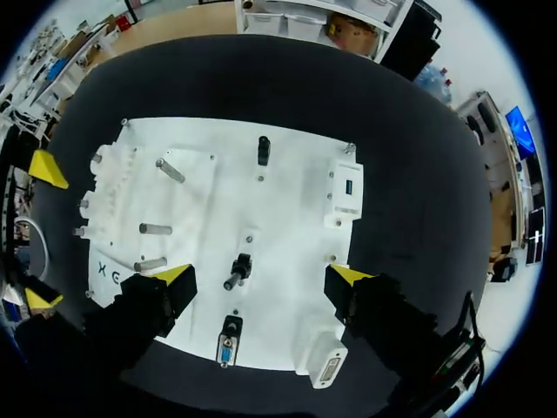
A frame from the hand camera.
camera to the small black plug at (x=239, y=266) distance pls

12.1cm

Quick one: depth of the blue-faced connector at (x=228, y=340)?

10.2cm

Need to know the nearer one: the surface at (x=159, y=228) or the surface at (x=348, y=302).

the surface at (x=348, y=302)

